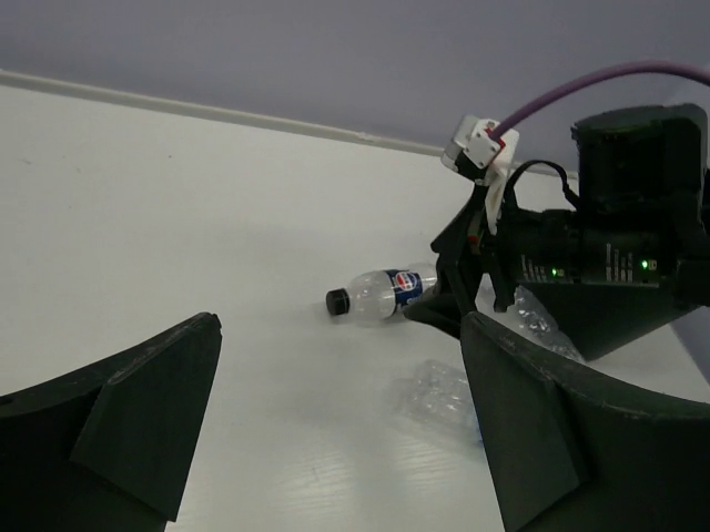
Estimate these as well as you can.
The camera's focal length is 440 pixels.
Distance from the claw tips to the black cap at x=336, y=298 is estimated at 14 inches.
